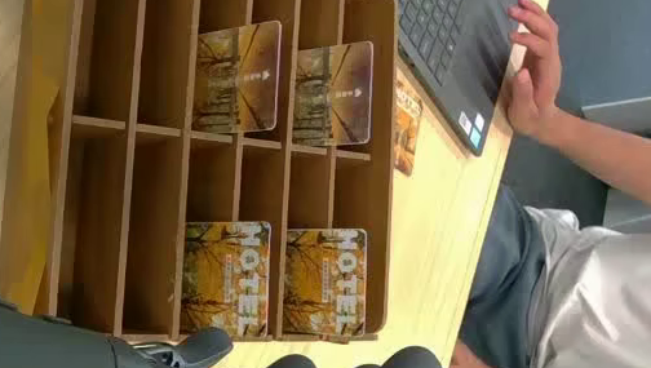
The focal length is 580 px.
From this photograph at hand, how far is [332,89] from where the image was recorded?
1.069ft

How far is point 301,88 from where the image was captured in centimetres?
33.1

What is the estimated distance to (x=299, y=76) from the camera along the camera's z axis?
1.091 ft

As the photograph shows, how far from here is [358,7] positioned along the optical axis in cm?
35.5
